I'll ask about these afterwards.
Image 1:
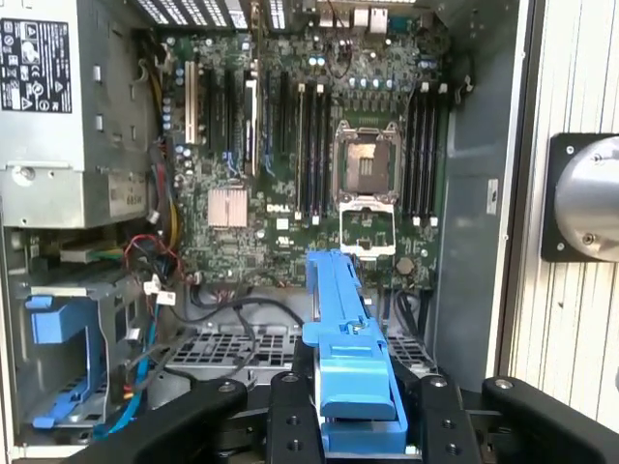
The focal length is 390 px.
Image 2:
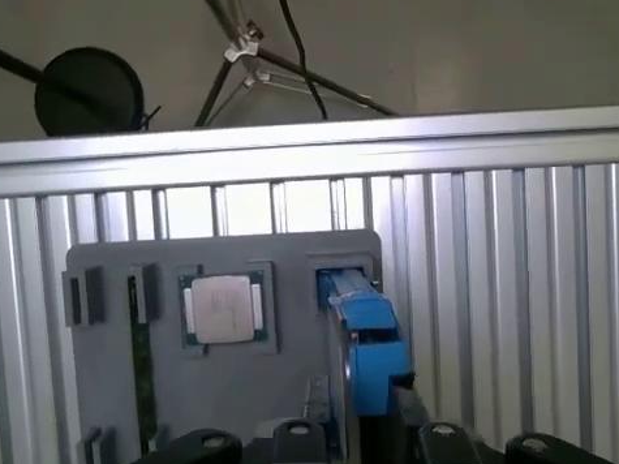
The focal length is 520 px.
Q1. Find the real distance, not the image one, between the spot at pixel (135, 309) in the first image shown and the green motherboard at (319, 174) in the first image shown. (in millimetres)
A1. Approx. 242 mm

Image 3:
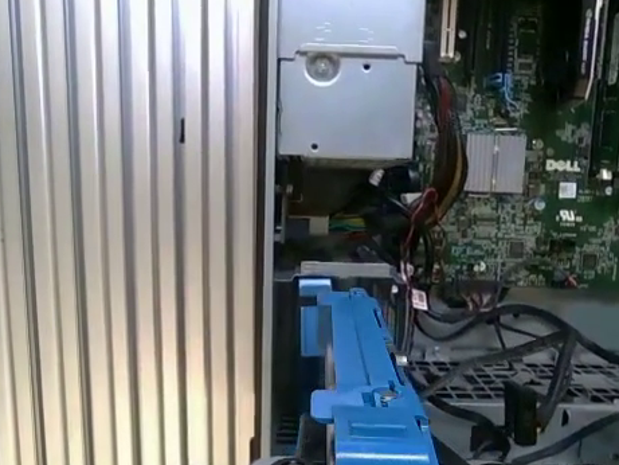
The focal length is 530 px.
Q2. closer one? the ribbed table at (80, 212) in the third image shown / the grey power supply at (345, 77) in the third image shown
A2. The grey power supply

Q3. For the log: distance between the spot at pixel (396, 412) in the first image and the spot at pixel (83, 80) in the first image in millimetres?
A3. Approx. 313 mm

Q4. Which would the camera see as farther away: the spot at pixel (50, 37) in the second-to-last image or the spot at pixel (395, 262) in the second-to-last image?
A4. The spot at pixel (50, 37) in the second-to-last image

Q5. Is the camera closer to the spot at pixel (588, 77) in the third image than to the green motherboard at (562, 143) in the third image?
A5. Yes

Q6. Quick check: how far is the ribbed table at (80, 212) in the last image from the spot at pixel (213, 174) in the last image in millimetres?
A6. Approx. 109 mm

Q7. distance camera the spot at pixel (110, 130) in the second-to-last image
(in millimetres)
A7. Approx. 1120 mm

